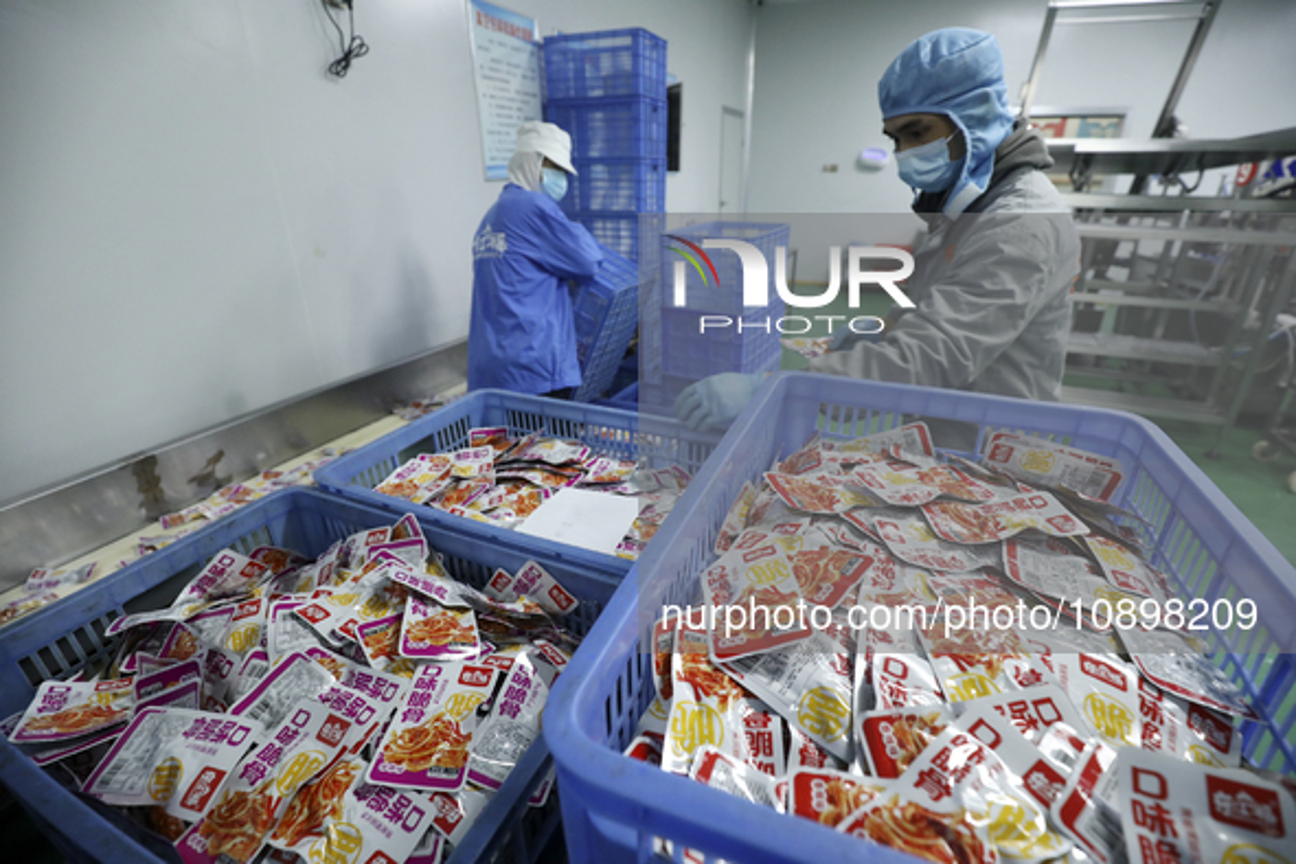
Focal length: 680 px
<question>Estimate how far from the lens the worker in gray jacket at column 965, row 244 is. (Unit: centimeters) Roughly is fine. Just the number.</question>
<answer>115</answer>
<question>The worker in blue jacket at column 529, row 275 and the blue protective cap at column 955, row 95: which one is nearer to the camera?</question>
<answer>blue protective cap</answer>
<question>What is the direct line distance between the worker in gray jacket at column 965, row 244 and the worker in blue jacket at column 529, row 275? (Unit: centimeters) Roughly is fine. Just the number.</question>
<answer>157</answer>
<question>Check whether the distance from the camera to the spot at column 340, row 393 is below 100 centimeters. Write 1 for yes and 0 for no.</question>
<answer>0</answer>
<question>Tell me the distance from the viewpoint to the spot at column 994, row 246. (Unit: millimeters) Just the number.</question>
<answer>1105</answer>
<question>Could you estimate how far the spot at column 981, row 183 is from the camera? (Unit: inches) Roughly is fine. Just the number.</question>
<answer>53</answer>
